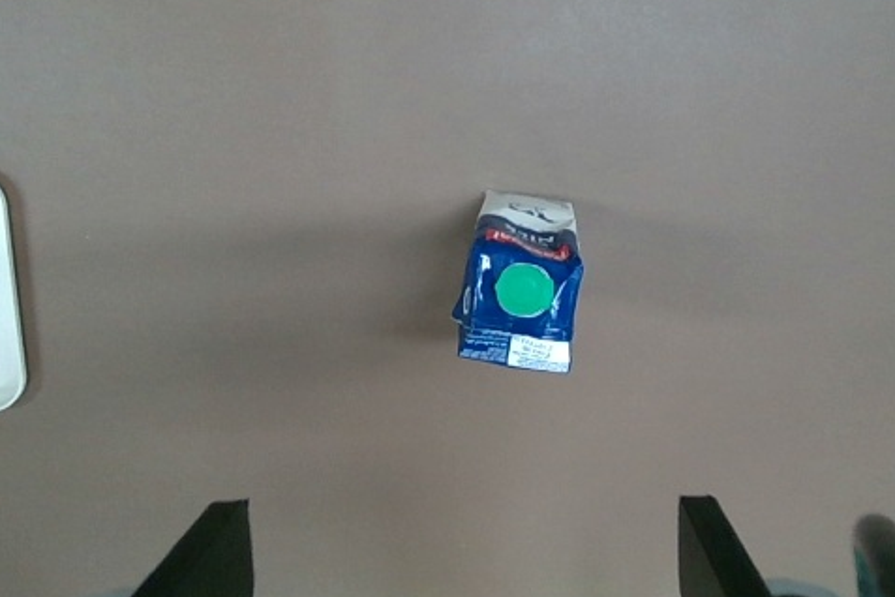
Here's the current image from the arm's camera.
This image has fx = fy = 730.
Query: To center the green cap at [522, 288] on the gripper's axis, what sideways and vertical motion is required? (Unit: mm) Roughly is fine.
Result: 19 mm to the right and 3 mm up should do it.
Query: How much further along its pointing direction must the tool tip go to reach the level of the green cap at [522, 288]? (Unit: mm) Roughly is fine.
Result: Roughly 271 mm ahead of the tips.
